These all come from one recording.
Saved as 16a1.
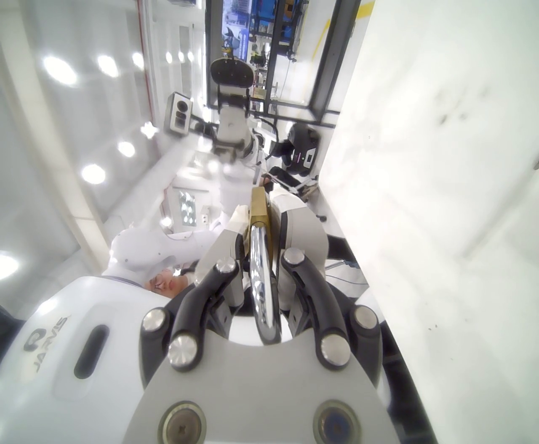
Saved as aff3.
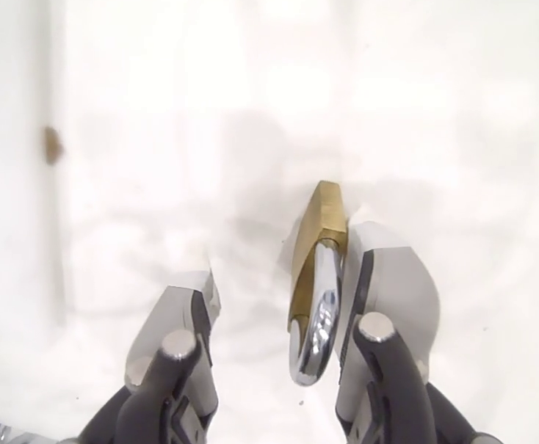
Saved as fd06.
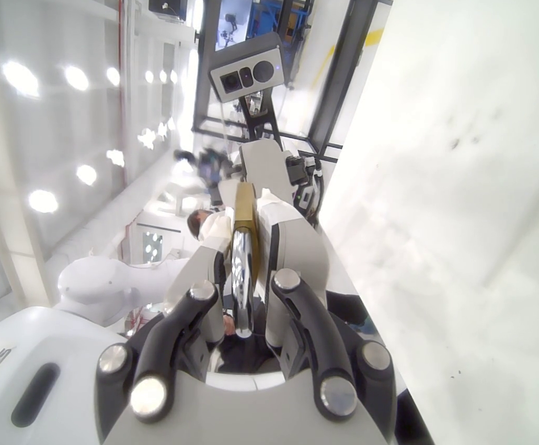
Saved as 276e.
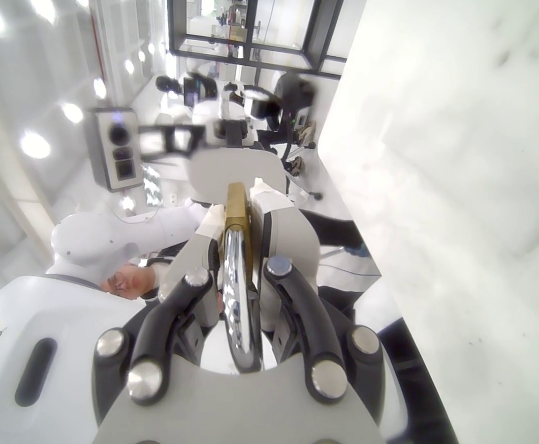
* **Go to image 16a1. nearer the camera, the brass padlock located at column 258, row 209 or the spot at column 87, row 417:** brass padlock located at column 258, row 209
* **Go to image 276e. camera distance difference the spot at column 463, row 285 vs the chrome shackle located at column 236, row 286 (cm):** 13.6
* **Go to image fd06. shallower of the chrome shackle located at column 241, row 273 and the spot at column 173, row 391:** spot at column 173, row 391
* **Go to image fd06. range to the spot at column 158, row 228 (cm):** 482.8
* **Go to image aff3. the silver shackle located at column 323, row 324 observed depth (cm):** 7.7
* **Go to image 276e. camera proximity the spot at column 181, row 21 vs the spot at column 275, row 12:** spot at column 181, row 21
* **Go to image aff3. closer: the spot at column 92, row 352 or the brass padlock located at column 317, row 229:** brass padlock located at column 317, row 229
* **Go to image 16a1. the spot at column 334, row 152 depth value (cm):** 51.3
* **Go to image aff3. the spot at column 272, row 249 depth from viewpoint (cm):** 14.3
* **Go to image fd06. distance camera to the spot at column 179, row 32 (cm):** 422.9
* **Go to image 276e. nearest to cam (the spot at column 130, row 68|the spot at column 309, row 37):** spot at column 309, row 37
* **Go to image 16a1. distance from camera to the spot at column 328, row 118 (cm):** 129.3
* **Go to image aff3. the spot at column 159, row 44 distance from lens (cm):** 11.0
